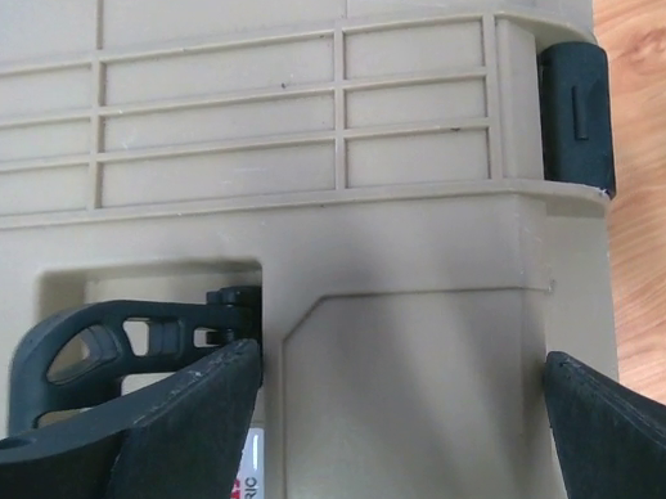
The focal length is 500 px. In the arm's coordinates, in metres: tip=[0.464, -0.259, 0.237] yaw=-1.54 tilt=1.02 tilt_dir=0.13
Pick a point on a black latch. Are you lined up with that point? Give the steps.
Black latch: at (575, 90)
Where the gripper would land if lowered vertically: (400, 356)
Error right in the image ≈ 0.055 m
Error up in the image ≈ 0.087 m
Image right, in the arm's axes = (cos(yaw), sin(yaw)) = (cos(-1.54), sin(-1.54)) = (0.031, -1.000)
Image up, in the arm's axes = (-sin(yaw), cos(yaw)) = (1.000, 0.031)
Move = error right * image right + error up * image up = 0.055 * (0.031, -1.000) + 0.087 * (1.000, 0.031) = (0.089, -0.052) m
Goal = tip + move = (0.464, -0.259) + (0.089, -0.052) = (0.553, -0.311) m
Distance to move = sqrt(0.089^2 + (-0.052)^2) = 0.103 m
Lined up (within 0.02 m)? 0.103 >= 0.02, so no
